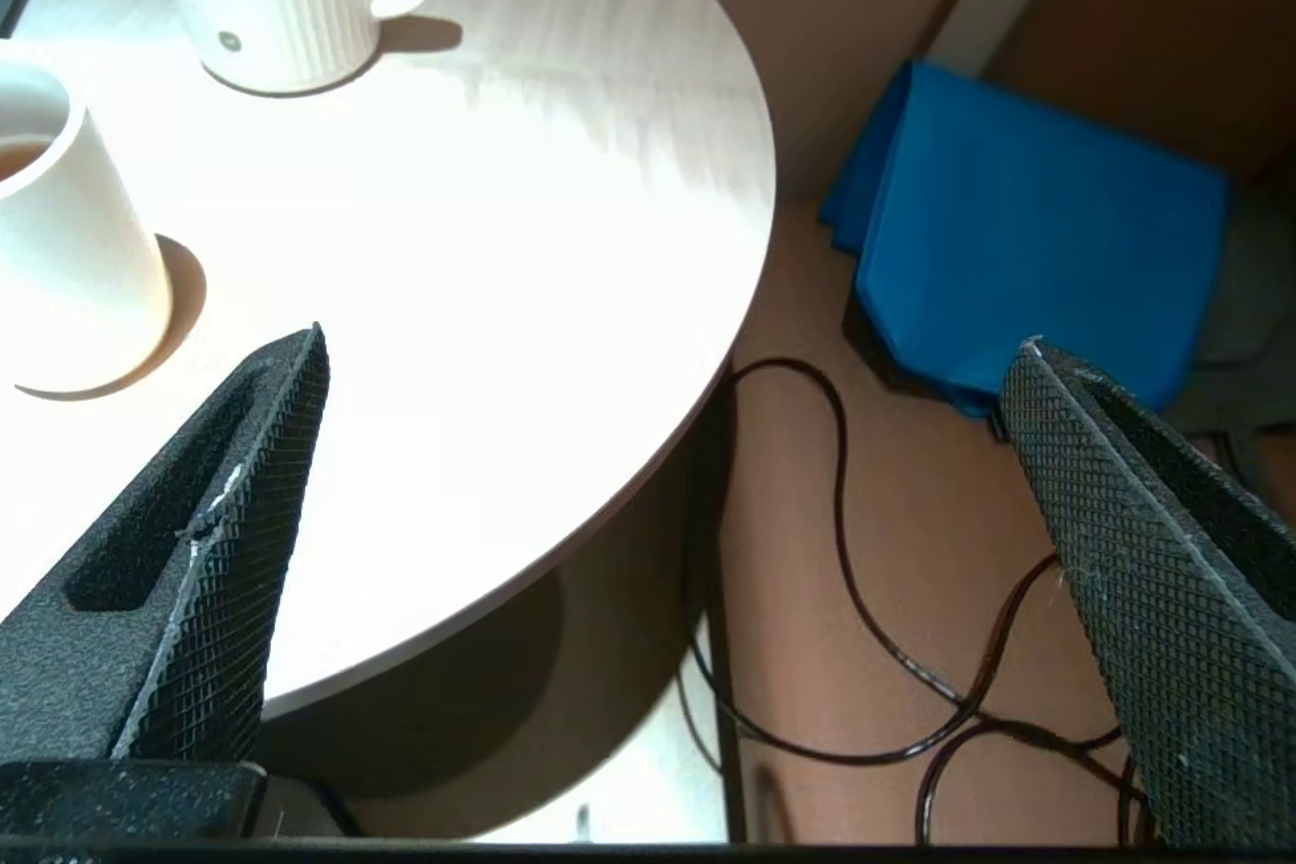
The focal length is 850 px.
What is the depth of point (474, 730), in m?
0.562
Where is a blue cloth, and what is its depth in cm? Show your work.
Position in the image: (1031, 228)
Opposite edges: (829, 195), (1197, 329)
Size in pixels = √((1197 − 829)² + (329 − 195)²) = 392 px
Actual size ≈ 31.3 cm
Depth = focal length × actual size / size in pixels = 850 × 31.3 / 392 = 67.9 cm
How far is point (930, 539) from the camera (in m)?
0.633
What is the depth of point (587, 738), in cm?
54.8
